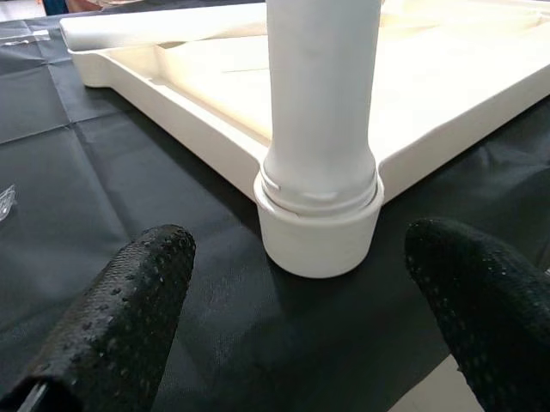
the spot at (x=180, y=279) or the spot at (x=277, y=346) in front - the spot at (x=180, y=279)
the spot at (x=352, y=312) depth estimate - 16.3 centimetres
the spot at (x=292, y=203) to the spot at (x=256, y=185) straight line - 2.3 centimetres
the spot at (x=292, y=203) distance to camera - 13.7 centimetres
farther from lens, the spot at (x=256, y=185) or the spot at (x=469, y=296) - the spot at (x=256, y=185)
